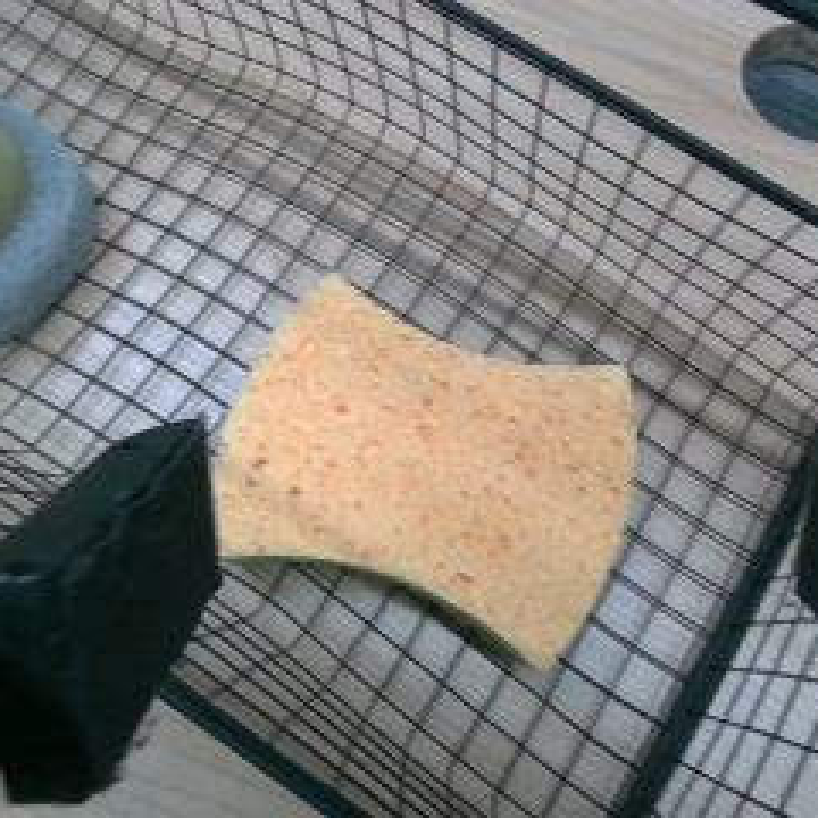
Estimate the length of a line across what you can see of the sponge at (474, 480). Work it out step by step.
Real span: about 10.0 cm
Opposite edges: (235, 396), (621, 533)
Span in the image = sqrt((621 - 235)^2 + (533 - 396)^2) = 410 px
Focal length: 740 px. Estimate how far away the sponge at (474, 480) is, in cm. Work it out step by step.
Depth = focal length * real span / span in the image = 740 * 10.0 / 410 = 18.0 cm
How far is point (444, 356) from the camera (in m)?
0.191
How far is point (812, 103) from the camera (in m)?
0.275
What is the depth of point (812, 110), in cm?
25.1
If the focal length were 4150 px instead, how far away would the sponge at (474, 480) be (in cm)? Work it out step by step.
Depth = focal length * real span / span in the image = 4150 * 10.0 / 410 = 101.2 cm
